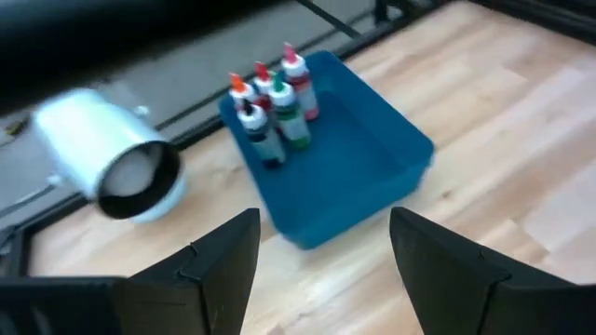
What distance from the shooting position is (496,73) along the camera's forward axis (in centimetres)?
41.6

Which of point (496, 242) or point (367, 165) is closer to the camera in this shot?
point (496, 242)

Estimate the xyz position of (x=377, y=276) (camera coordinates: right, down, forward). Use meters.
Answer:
(0.080, 0.110, 0.310)

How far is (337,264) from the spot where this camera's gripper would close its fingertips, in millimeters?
235

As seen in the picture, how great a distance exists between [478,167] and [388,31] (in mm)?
299

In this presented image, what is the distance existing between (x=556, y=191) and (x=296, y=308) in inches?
11.68

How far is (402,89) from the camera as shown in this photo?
443 millimetres

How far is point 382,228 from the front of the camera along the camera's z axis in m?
0.337

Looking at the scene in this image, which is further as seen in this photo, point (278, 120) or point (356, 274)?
point (278, 120)

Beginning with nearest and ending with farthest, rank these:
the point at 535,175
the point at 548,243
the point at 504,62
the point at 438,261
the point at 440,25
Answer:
the point at 438,261
the point at 548,243
the point at 535,175
the point at 504,62
the point at 440,25

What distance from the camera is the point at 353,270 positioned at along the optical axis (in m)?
0.320

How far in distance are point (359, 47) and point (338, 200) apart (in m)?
0.294

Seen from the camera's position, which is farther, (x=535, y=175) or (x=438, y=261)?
(x=535, y=175)

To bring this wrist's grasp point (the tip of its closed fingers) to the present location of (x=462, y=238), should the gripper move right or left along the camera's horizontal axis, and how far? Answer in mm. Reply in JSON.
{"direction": "right", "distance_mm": 32}

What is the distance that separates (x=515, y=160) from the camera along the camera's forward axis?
13.40 inches

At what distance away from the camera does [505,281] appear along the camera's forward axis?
0.187 feet

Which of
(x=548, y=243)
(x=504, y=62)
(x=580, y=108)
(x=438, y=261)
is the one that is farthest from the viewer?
(x=504, y=62)

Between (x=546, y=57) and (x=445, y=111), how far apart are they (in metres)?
0.161

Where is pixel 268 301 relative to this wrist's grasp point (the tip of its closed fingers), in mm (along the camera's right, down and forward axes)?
(-44, 122, 215)

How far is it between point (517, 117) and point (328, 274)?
0.988ft

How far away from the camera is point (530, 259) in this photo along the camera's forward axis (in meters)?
0.284

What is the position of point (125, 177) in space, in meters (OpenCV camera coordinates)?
(-0.194, 0.007, 0.333)

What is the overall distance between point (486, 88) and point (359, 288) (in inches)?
12.46

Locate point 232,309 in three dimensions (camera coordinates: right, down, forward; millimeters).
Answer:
(-18, 36, 78)

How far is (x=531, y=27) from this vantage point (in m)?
0.447

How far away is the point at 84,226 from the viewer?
1.493ft

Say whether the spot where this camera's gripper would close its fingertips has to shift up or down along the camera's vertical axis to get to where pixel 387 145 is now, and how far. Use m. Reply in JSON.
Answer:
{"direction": "up", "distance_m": 0.052}
